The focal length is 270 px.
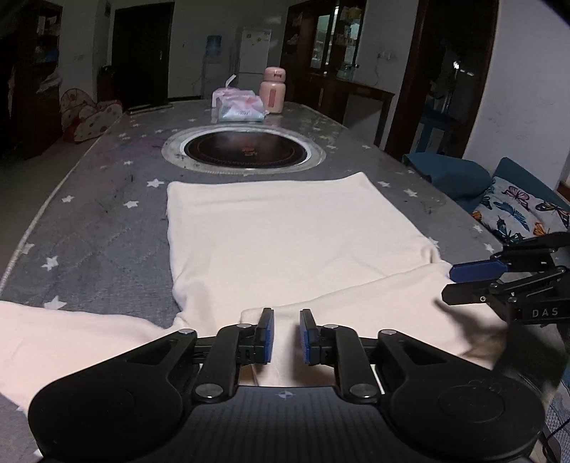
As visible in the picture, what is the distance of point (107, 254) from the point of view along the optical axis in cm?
21.2

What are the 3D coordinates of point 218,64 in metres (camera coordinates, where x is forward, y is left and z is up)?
(3.577, 1.159, 3.164)

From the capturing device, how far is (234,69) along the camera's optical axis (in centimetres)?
363.2

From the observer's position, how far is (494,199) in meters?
1.13

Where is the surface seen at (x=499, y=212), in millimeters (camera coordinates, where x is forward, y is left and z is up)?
(1064, -1137, 203)

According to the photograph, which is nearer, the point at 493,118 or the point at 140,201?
the point at 140,201

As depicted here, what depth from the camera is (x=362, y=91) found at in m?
2.01

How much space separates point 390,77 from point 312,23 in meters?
2.39

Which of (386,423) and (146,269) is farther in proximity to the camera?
(146,269)

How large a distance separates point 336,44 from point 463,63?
1821mm

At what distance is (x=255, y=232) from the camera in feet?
0.84

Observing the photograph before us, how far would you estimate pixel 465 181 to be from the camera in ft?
3.82

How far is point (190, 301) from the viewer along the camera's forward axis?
0.567 ft

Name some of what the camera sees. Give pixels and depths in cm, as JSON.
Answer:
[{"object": "cream sweater", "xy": [285, 235], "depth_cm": 26.1}, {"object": "round inset cooktop", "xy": [244, 151], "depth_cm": 45.9}, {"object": "grey star-print tabletop", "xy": [100, 242], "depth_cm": 22.3}, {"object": "pink bottle", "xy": [273, 91], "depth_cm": 68.6}, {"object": "tissue pack", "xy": [239, 109], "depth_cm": 59.4}]

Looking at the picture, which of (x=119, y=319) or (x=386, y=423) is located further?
(x=119, y=319)

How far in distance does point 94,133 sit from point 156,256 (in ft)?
10.83

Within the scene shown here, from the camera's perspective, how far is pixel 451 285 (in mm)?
191

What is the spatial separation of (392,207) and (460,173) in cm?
115.3
